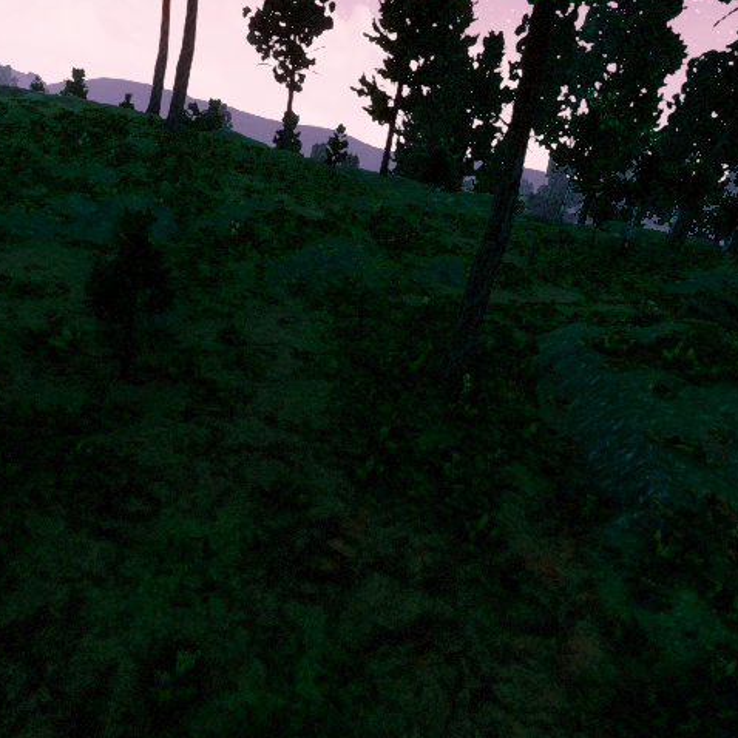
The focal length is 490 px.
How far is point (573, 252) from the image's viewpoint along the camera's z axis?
30905mm

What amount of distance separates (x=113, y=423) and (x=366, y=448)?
4847 mm

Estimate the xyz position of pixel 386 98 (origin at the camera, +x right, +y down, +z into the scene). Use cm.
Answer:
(158, -2482, 4338)

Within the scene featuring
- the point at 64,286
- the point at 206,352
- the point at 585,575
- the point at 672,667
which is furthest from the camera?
the point at 64,286

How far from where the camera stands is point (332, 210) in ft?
87.9

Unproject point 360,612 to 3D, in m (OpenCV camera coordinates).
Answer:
(-0.13, 3.27, 6.99)

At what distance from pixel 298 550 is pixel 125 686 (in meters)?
2.77

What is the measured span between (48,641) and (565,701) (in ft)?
19.9

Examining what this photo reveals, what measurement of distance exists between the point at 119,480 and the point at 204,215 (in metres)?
15.3

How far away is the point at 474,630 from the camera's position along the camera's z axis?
707 centimetres

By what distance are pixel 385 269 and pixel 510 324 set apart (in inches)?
230

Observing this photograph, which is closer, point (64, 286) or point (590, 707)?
point (590, 707)

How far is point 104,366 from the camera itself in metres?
10.8

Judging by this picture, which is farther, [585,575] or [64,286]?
[64,286]

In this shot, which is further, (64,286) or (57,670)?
(64,286)

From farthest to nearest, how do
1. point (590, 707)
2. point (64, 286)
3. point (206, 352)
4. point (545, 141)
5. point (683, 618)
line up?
1. point (545, 141)
2. point (64, 286)
3. point (206, 352)
4. point (683, 618)
5. point (590, 707)

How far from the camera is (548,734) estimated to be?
605cm

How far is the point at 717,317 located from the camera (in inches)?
715

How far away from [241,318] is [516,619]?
11054mm

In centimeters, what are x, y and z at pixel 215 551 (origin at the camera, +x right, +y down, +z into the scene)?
(-220, 258, 719)

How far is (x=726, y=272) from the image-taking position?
2531 centimetres

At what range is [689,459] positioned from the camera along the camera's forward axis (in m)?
9.64

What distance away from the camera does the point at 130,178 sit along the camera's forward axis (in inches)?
809
